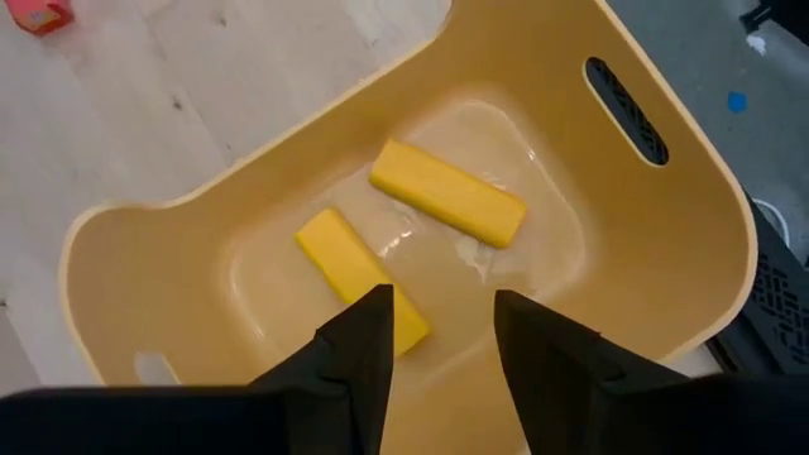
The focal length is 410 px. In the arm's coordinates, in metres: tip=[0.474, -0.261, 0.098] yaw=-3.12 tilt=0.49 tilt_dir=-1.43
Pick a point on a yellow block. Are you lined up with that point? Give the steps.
Yellow block: at (333, 245)
Spot straight below the gripper: (439, 291)
Gap right in the image ≈ -0.051 m
Gap up in the image ≈ 0.022 m
Image right, in the arm's axes = (cos(yaw), sin(yaw)) = (cos(-3.12), sin(-3.12)) = (-1.000, -0.022)
Image up, in the arm's axes = (-sin(yaw), cos(yaw)) = (0.022, -1.000)
Move = gap right × image right + gap up × image up = -0.051 × (-1.000, -0.022) + 0.022 × (0.022, -1.000) = (0.051, -0.021) m
Target = tip + move = (0.474, -0.261) + (0.051, -0.021) = (0.525, -0.282) m
Distance to move = √(0.051² + (-0.021)²) = 0.055 m
Lined up (within 0.02 m)? 0.055 ≥ 0.02, so no
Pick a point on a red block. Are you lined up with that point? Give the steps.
Red block: at (38, 23)
Spot straight below the gripper: (439, 291)
Gap right in the image ≈ -0.211 m
Gap up in the image ≈ 0.141 m
Image right, in the arm's axes = (cos(yaw), sin(yaw)) = (cos(-3.12), sin(-3.12)) = (-1.000, -0.022)
Image up, in the arm's axes = (-sin(yaw), cos(yaw)) = (0.022, -1.000)
Move = gap right × image right + gap up × image up = -0.211 × (-1.000, -0.022) + 0.141 × (0.022, -1.000) = (0.214, -0.136) m
Target = tip + move = (0.474, -0.261) + (0.214, -0.136) = (0.688, -0.397) m
Distance to move = √(0.214² + (-0.136)²) = 0.254 m
Lined up (within 0.02 m)? 0.254 ≥ 0.02, so no
